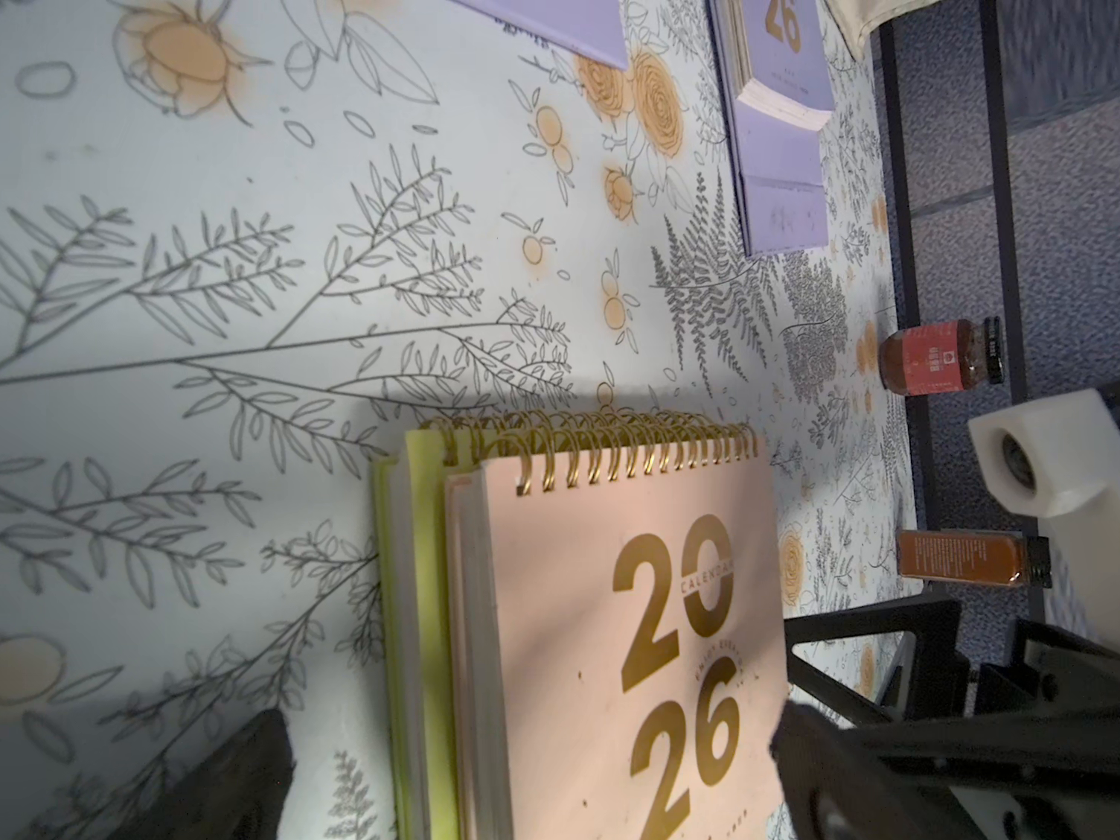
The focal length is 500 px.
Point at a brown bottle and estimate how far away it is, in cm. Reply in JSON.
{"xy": [936, 358], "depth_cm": 45.4}
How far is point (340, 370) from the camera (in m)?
0.111
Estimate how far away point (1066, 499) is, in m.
0.140
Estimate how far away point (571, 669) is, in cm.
11.4
